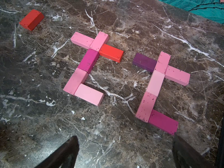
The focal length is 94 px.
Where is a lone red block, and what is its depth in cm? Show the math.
Location: (31, 19)
Endpoints: (24, 27), (40, 12)
Size in the image = sqrt((40 - 24)**2 + (27 - 12)**2) = 22 px
Physical size ~ 6.4 cm
Distance = focal length * physical size / size in the image = 94 * 6.4 / 22 = 27.3 cm
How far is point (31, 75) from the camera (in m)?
0.238
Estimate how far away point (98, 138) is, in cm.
20.2
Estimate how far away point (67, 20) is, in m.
0.300
